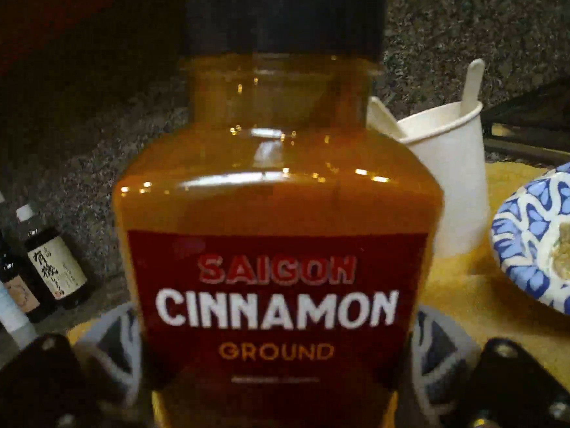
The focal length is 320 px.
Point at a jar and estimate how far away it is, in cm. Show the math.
Position in the image: (275, 239)
Opposite edges: (115, 186), (430, 259)
Span in the image = sqrt((430 - 115)**2 + (259 - 186)**2) = 323 px
Physical span ~ 7.4 cm
Depth = focal length * physical span / span in the image = 320 * 7.4 / 323 = 7.3 cm
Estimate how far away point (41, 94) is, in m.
0.524
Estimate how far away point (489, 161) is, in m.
0.394
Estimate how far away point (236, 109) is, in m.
0.073
